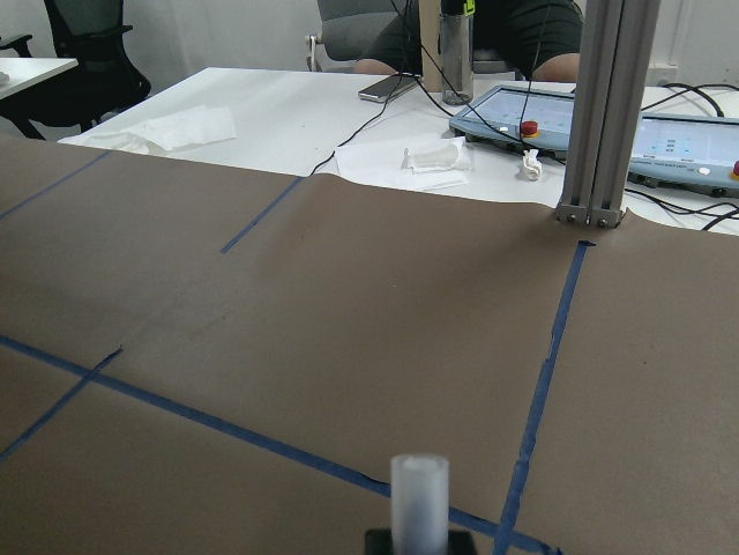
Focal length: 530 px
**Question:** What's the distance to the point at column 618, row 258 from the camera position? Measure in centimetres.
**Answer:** 55.8 cm

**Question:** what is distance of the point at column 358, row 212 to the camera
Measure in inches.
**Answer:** 27.1 in

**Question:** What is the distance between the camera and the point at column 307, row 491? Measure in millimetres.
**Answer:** 394 mm

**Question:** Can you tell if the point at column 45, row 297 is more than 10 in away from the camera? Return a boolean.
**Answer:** true

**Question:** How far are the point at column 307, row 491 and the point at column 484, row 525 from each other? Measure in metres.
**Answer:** 0.128 m

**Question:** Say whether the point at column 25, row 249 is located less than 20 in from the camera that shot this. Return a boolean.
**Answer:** false

